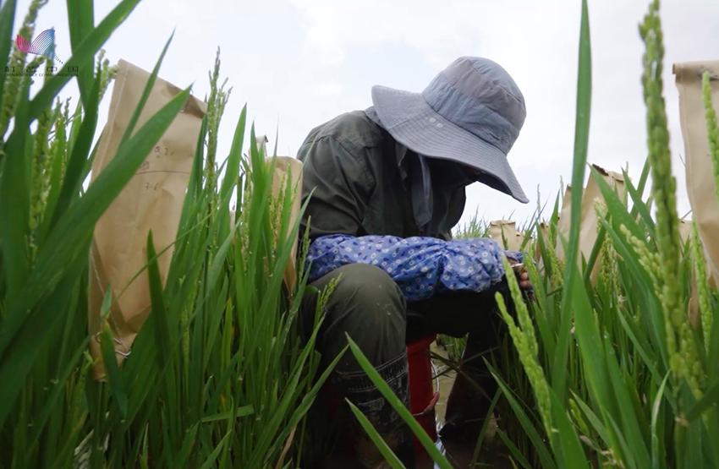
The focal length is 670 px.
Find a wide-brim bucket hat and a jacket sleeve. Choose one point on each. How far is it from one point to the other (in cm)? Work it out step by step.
Wide-brim bucket hat: at (460, 119), depth ≈ 120.3 cm
Jacket sleeve: at (416, 262), depth ≈ 110.5 cm
Difference in the image plane ≈ 26.6 cm
Depth difference = 120.3 − 110.5 = 9.8 cm
Straight-line distance = √(difference in the image plane² + depth difference²) = √(26.6² + 9.8²) = 28.3 cm
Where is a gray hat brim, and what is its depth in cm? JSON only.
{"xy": [440, 137], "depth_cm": 118.1}
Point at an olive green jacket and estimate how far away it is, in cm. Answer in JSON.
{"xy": [367, 183], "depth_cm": 123.3}
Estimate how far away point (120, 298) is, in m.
0.623
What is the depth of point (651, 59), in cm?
42.1
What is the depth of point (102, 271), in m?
0.611
